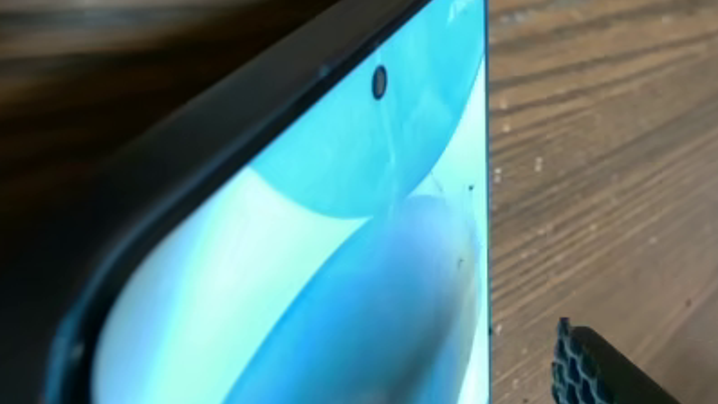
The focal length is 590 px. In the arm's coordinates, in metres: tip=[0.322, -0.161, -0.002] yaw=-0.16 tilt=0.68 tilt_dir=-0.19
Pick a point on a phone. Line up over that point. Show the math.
Phone: pixel (240, 219)
Going straight down, the gripper lands at: (427, 349)
Gap right in the image ≈ -0.029 m
Gap up in the image ≈ 0.044 m
Image right, in the arm's axes = (cos(yaw), sin(yaw)) = (cos(-0.16), sin(-0.16)) = (0.987, -0.159)
Image up, in the arm's axes = (-sin(yaw), cos(yaw)) = (0.159, 0.987)
Move = gap right × image right + gap up × image up = -0.029 × (0.987, -0.159) + 0.044 × (0.159, 0.987) = (-0.022, 0.048) m
New position = tip + move = (0.322, -0.161) + (-0.022, 0.048) = (0.300, -0.113) m
Length of the move = √((-0.022)² + 0.048²) = 0.053 m
Lined up before the move (within 0.02 m)? 0.053 ≥ 0.02, so no
